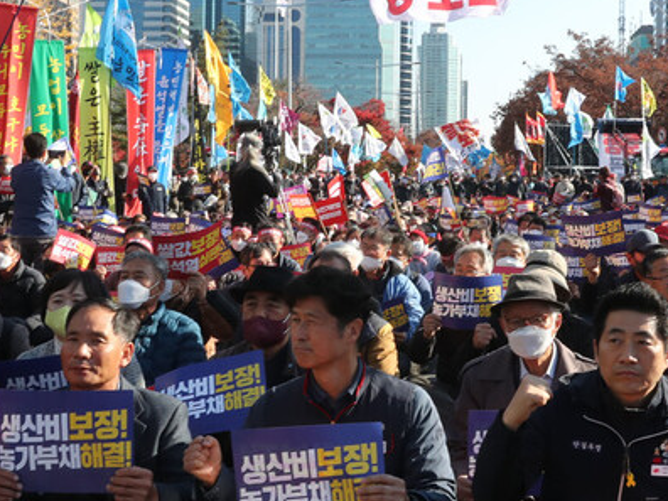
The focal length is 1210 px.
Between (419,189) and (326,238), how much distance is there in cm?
3363

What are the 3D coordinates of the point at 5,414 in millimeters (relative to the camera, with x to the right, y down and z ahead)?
(-1082, 539, 4125)

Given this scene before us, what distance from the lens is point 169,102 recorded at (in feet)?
66.3

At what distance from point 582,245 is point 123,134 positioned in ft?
110

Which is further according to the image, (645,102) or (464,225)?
(645,102)

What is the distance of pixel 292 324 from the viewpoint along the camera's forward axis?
4202 millimetres

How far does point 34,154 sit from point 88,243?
4.65 ft

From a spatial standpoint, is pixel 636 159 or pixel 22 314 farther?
pixel 636 159

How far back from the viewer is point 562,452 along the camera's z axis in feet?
12.6

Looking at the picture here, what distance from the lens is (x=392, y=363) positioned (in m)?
6.53

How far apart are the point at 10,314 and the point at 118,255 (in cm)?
149

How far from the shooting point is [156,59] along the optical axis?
67.2 ft

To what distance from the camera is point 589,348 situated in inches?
265

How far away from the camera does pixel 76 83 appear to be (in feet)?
69.3

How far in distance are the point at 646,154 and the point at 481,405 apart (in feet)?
73.9

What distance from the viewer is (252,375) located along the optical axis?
17.4 ft

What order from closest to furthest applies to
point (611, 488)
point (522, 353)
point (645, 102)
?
point (611, 488)
point (522, 353)
point (645, 102)

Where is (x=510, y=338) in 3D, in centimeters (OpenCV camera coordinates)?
(74, 37, 505)

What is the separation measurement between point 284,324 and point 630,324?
8.75ft

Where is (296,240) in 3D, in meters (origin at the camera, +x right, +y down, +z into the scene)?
(-0.42, -0.12, 13.66)

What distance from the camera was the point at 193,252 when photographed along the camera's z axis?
9.10m

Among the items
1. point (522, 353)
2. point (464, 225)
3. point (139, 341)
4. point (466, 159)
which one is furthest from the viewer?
point (466, 159)

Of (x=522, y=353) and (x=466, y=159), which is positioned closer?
(x=522, y=353)
